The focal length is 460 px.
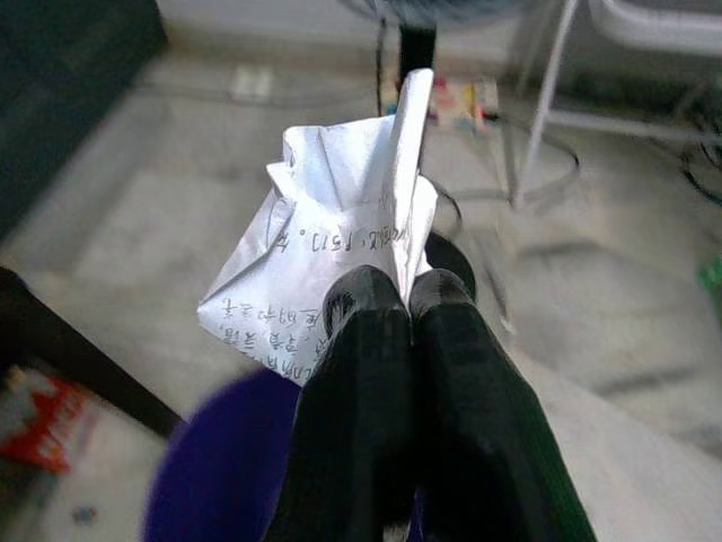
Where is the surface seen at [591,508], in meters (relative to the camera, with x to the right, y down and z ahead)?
(0.323, 0.336, 0.640)

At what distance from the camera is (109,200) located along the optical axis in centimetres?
94.6

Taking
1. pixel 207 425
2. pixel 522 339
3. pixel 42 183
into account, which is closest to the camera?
pixel 207 425

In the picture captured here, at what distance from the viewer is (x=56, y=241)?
0.896 metres

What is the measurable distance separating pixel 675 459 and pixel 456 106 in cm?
83.2

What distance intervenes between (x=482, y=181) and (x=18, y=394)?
0.876 meters

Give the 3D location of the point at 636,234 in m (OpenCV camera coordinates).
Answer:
(0.546, -0.066, 0.902)

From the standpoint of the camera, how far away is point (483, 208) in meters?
0.938

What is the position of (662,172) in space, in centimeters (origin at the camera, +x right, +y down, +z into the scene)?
(65.2, -20.6, 98.4)

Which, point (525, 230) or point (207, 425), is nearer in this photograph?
point (207, 425)

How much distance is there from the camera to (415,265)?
0.105 meters

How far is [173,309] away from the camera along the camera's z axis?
0.829 metres

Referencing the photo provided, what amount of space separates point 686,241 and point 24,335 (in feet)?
3.462

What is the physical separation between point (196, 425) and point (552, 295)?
65.6cm

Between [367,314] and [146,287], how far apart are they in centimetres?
87.2

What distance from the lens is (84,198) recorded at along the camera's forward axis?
0.950 metres

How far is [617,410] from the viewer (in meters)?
0.733

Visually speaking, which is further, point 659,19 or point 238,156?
point 238,156

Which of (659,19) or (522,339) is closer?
(659,19)

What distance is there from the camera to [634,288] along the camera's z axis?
84.7 centimetres

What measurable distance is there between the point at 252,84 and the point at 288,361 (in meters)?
1.169

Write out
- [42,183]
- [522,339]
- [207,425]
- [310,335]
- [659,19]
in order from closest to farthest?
[310,335] → [207,425] → [659,19] → [522,339] → [42,183]

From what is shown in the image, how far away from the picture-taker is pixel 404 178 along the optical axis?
0.107 meters
